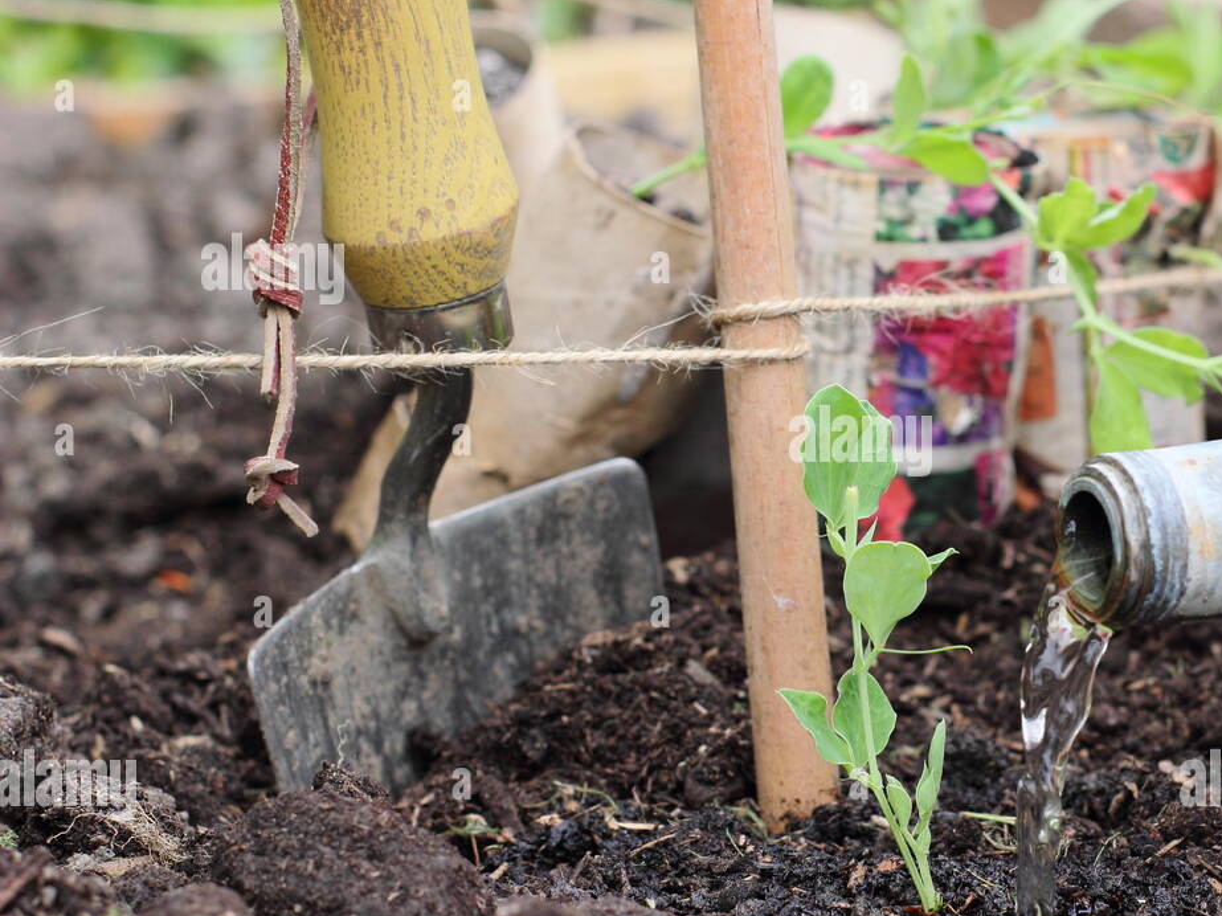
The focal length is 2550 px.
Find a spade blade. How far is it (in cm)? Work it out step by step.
Pixel: (483, 636)
Endpoints: (264, 735), (649, 507)
Apparent span = √((649 − 264)² + (735 − 507)²) = 447 px
True span ≈ 10.9 cm
Distance = focal length × true span ÷ apparent span = 2550 × 10.9 ÷ 447 = 62.2 cm
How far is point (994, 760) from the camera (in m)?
0.590
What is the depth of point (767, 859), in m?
0.547
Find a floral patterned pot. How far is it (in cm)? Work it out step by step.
Pixel: (922, 352)
Endpoints: (862, 126), (963, 515)
Apparent span = √((963 − 862)² + (515 − 126)²) = 402 px
True span ≈ 10.5 cm
Distance = focal length × true span ÷ apparent span = 2550 × 10.5 ÷ 402 = 66.6 cm
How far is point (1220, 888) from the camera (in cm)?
53.8
